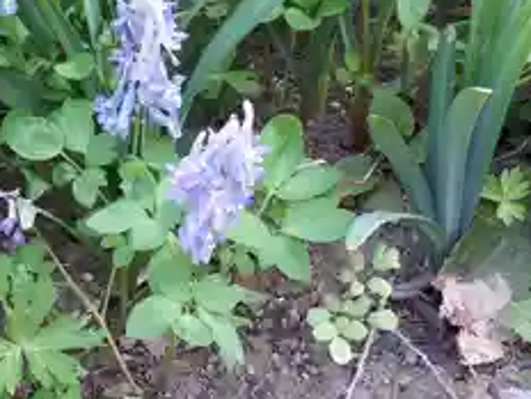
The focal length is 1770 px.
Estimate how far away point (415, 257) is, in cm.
100.8
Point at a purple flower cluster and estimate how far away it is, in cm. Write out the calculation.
Pixel: (216, 184)
Opposite edges: (188, 255), (248, 102)
Size in the image = √((248 - 188)² + (255 - 102)²) = 164 px
True size ≈ 7.2 cm
Depth = focal length · true size / size in the image = 1770 · 7.2 / 164 = 77.7 cm
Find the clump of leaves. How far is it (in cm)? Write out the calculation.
Pixel: (355, 303)
Opposite edges: (330, 356), (390, 248)
Size in the image = √((390 - 330)² + (356 - 248)²) = 124 px
True size ≈ 6.5 cm
Depth = focal length · true size / size in the image = 1770 · 6.5 / 124 = 92.8 cm
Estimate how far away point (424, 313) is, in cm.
99.1
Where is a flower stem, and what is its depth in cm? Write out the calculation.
Pixel: (97, 313)
Opposite edges: (46, 241), (140, 395)
Size in the image = √((140 - 46)² + (395 - 241)²) = 180 px
True size ≈ 9.3 cm
Depth = focal length · true size / size in the image = 1770 · 9.3 / 180 = 91.5 cm
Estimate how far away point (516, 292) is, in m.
0.962
